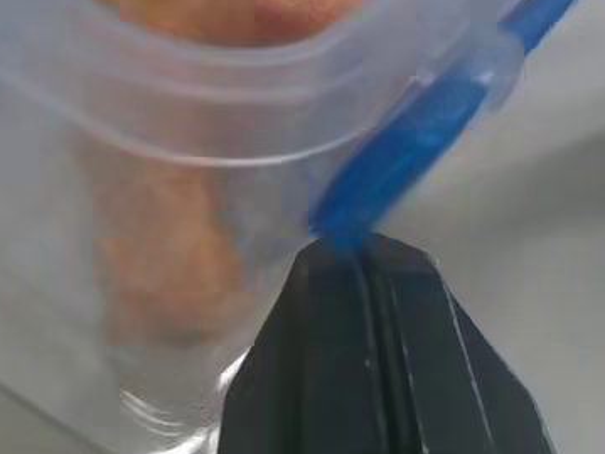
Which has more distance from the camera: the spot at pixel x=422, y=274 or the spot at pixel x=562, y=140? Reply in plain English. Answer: Of the spot at pixel x=562, y=140 and the spot at pixel x=422, y=274, the one with the larger depth is the spot at pixel x=562, y=140.
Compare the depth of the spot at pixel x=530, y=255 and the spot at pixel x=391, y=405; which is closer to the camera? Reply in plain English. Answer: Of the spot at pixel x=391, y=405 and the spot at pixel x=530, y=255, the one nearer the lens is the spot at pixel x=391, y=405.
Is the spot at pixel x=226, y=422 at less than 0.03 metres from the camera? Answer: no
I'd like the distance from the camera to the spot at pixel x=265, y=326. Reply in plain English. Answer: From the look of it, the spot at pixel x=265, y=326 is 0.077 metres from the camera.
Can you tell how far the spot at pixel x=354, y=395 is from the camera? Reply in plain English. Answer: Looking through the camera, the spot at pixel x=354, y=395 is about 0.063 metres away.
